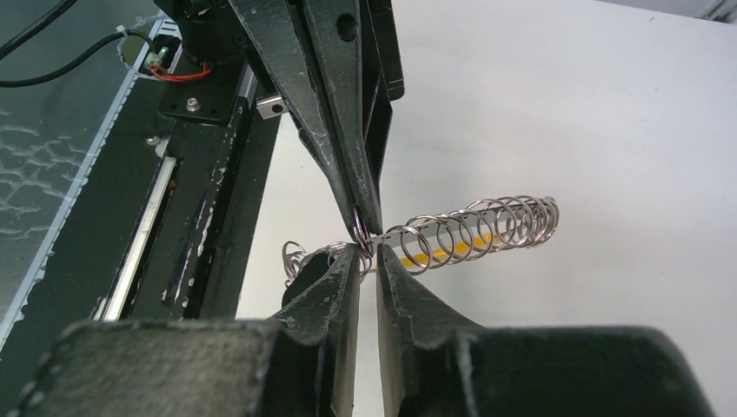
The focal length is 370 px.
pixel (x=209, y=126) vs pixel (x=137, y=249) farther: pixel (x=209, y=126)
pixel (x=90, y=87) distance to camera (m): 0.385
Euclidean distance pixel (x=247, y=76) to pixel (x=174, y=218) (m): 0.183
straight-line distance pixel (x=90, y=87) to pixel (x=620, y=185) (m): 0.585
pixel (x=174, y=218) camera range (m): 0.336
estimated depth of pixel (x=247, y=76) (m): 0.420
range to pixel (x=620, y=185) (m): 0.420
